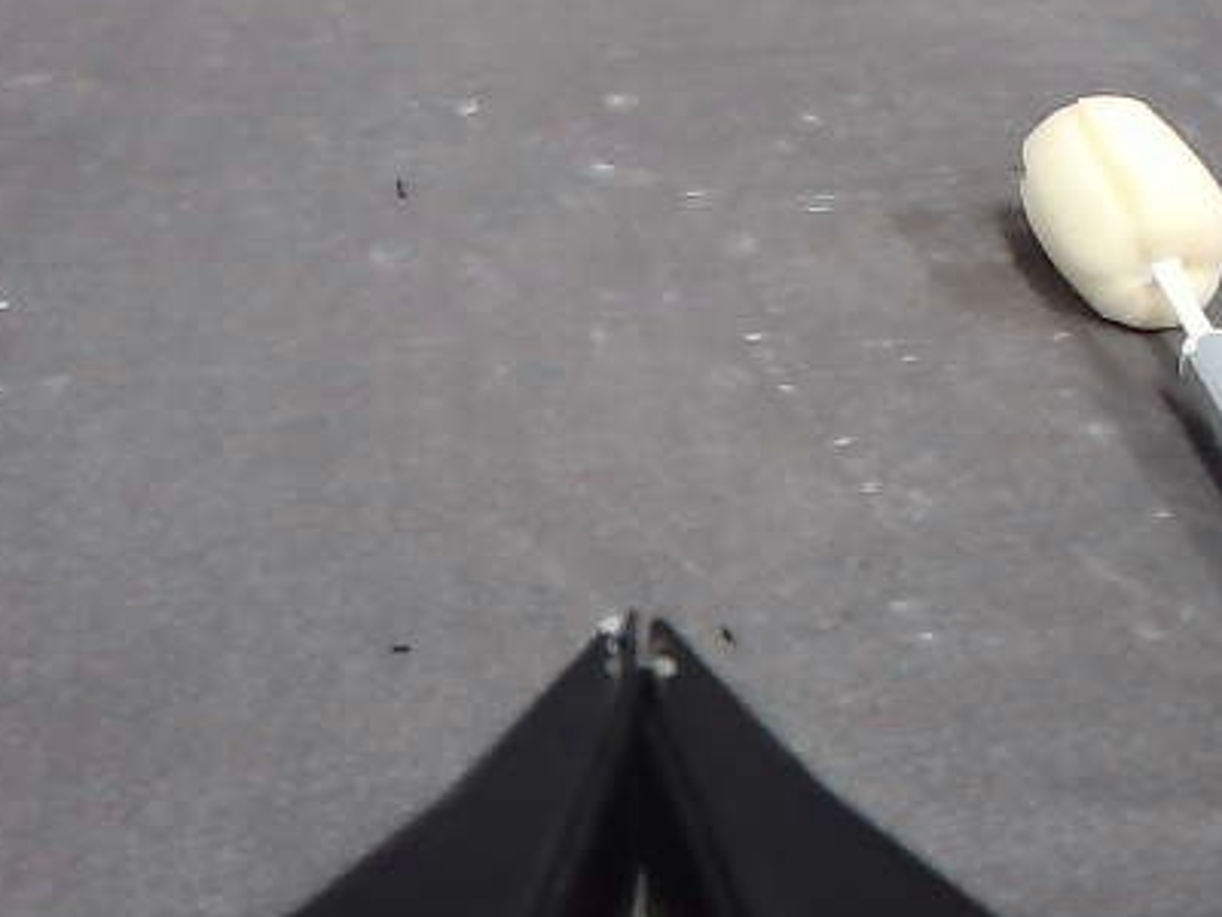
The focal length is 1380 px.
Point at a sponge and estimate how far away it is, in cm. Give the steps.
Pixel: (1119, 200)
Edge pixels: (1048, 120), (1203, 301)
Size in pixels = √((1203 - 1048)² + (301 - 120)²) = 238 px
Physical size ≈ 7.7 cm
Distance = focal length × physical size / size in pixels = 1380 × 7.7 / 238 = 44.6 cm
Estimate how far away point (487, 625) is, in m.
0.311
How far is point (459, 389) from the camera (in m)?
0.393
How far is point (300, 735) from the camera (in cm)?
28.2
